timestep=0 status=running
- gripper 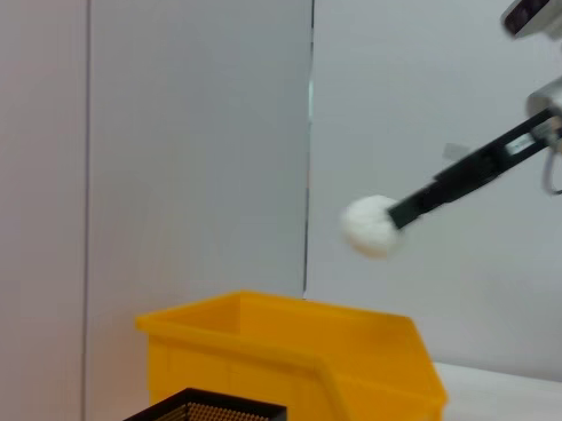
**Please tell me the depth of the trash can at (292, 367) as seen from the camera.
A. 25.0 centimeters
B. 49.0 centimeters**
B.

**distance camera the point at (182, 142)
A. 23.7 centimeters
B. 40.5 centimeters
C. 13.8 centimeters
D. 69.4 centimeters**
D.

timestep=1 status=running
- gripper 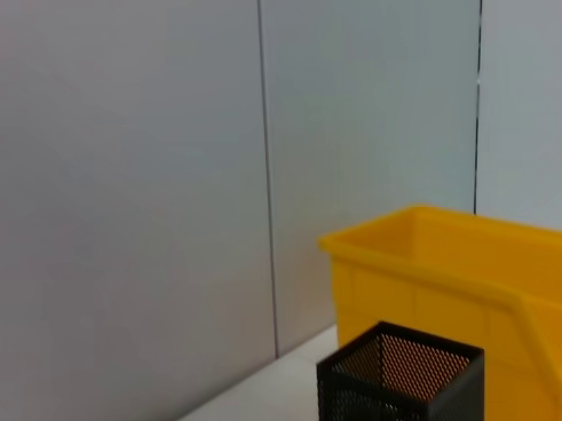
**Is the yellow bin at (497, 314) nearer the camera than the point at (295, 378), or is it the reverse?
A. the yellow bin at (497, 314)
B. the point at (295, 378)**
A.

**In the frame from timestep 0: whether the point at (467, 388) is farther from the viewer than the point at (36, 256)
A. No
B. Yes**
B.

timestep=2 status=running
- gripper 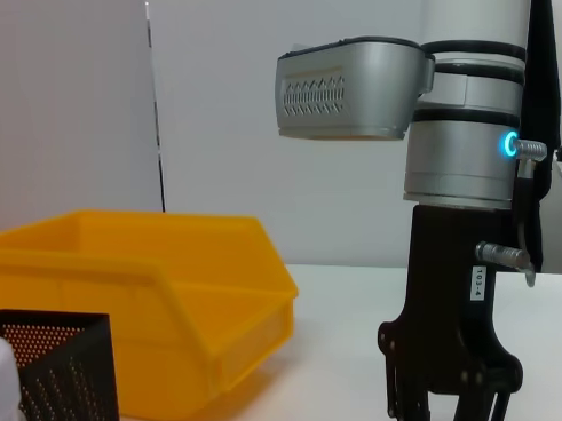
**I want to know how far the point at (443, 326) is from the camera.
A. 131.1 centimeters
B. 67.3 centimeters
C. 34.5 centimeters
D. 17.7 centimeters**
C.

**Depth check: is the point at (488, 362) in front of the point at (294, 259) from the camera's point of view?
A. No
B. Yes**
B.

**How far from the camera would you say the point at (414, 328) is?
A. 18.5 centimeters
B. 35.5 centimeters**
B.

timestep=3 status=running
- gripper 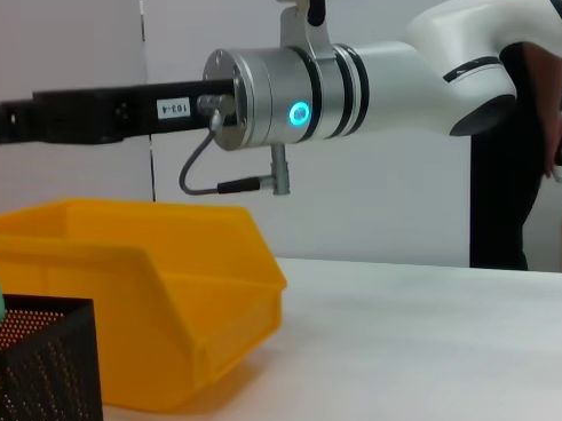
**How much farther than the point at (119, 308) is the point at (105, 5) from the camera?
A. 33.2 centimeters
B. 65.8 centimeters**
A.

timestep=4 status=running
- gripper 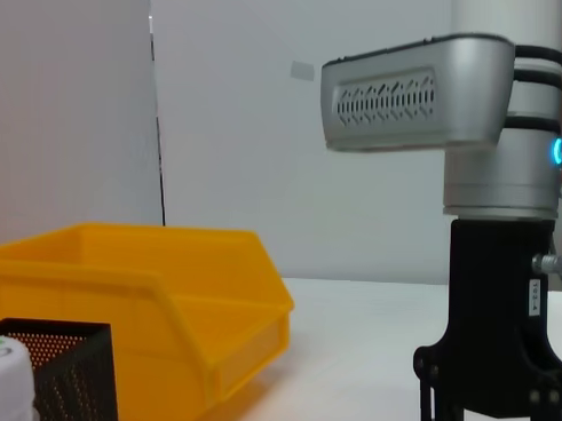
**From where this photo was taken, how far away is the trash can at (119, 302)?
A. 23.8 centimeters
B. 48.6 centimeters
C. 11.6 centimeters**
B.

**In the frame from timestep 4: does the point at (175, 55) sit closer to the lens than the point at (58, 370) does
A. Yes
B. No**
B.

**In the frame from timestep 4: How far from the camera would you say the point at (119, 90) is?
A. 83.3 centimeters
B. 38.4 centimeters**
A.

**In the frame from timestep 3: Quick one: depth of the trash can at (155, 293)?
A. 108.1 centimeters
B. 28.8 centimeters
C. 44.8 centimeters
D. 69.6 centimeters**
C.

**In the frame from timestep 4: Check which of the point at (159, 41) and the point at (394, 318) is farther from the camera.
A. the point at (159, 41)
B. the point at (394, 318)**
A.

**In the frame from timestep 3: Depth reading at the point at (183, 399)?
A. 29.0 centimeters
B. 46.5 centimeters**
B.

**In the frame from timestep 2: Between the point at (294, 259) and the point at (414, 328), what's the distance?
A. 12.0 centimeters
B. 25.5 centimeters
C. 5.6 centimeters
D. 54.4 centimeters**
D.

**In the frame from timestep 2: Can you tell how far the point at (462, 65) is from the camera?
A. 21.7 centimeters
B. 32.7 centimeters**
B.

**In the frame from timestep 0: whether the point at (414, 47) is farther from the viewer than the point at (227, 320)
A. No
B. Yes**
B.

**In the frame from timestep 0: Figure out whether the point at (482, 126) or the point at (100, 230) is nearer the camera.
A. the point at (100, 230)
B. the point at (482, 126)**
A.

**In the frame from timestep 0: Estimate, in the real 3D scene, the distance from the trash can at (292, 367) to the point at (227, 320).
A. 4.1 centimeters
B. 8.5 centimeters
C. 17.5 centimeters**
C.

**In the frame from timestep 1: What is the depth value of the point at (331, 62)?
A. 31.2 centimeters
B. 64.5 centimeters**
B.

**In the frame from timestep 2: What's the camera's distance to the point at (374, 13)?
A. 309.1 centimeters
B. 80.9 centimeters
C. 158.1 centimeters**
B.

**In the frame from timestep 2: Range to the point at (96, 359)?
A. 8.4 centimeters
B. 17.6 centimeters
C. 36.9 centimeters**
C.

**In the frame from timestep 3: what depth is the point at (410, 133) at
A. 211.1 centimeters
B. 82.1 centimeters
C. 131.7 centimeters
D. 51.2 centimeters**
B.

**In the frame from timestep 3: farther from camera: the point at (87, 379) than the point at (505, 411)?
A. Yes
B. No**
B.

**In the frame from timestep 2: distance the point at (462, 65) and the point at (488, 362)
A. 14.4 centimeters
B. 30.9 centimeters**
A.

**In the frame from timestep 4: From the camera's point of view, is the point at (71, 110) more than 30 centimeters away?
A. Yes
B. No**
A.

